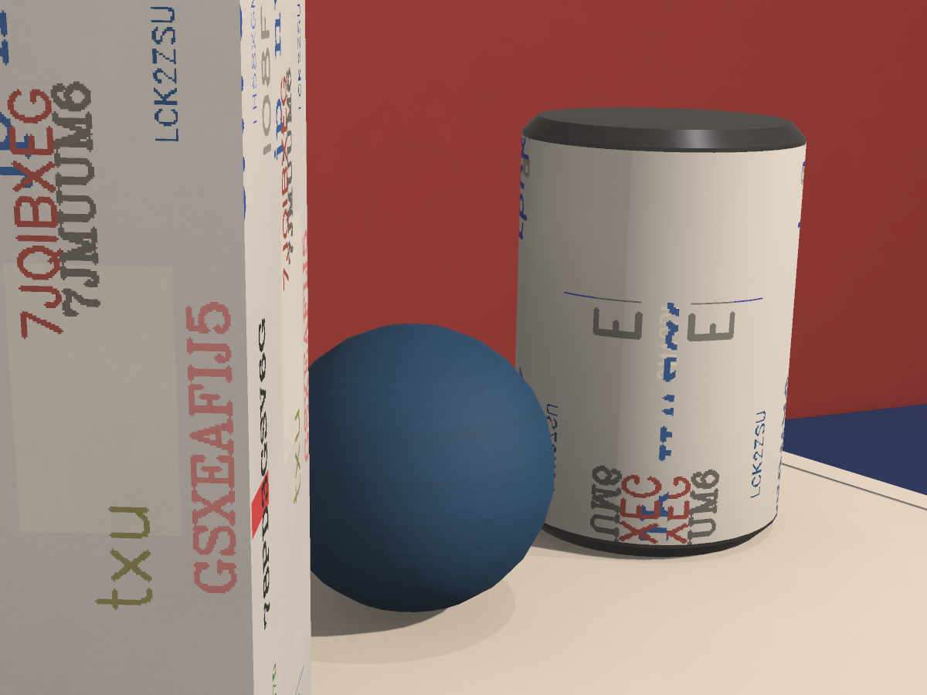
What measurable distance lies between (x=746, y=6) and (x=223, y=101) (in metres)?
3.054

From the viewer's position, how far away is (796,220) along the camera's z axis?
14.12 inches

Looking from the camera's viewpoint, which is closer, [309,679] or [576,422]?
[309,679]

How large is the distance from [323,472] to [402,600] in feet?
0.115

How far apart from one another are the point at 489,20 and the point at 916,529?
2.590 m

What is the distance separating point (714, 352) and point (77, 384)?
18.6 centimetres

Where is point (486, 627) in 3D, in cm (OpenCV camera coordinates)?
(0.5, 6.4, 32.3)

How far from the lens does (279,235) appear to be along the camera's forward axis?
0.233 metres

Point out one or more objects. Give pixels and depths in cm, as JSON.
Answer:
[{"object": "can", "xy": [660, 320], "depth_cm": 34.5}]

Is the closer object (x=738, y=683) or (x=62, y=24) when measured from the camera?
(x=62, y=24)

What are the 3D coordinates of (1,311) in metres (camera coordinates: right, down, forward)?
(-0.067, -0.005, 0.204)

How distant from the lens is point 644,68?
9.953ft

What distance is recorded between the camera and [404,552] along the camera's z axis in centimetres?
30.0

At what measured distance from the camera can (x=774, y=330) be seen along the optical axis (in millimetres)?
359

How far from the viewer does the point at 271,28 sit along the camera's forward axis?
0.220m

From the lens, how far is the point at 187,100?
0.642ft

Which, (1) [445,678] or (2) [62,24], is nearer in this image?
(2) [62,24]

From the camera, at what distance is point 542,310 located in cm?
36.2
